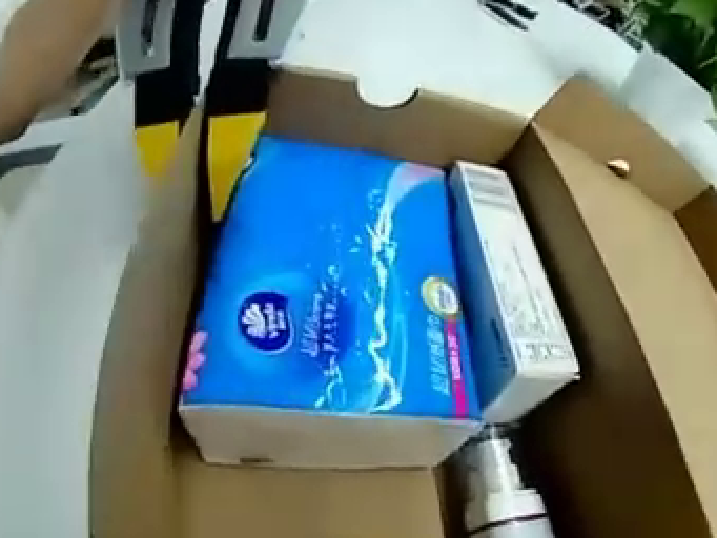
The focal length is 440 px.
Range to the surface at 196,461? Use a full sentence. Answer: Along the camera's viewing axis, the surface at 196,461 is 15.4 cm out.
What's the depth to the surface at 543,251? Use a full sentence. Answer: The camera is separated from the surface at 543,251 by 18.0 cm.
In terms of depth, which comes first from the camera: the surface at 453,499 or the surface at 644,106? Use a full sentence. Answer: Depth-wise, of the surface at 453,499 and the surface at 644,106, the nearer is the surface at 453,499.
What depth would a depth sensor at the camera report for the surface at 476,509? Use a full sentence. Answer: The distance from the camera to the surface at 476,509 is 14.0 cm.
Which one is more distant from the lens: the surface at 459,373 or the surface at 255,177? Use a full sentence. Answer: Seen from the camera, of the surface at 459,373 and the surface at 255,177 the further one is the surface at 255,177.
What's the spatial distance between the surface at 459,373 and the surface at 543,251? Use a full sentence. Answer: From the surface at 459,373 to the surface at 543,251 it is 7.5 cm.
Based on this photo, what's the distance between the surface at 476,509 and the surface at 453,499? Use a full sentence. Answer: The straight-line distance between the surface at 476,509 and the surface at 453,499 is 2.0 cm.
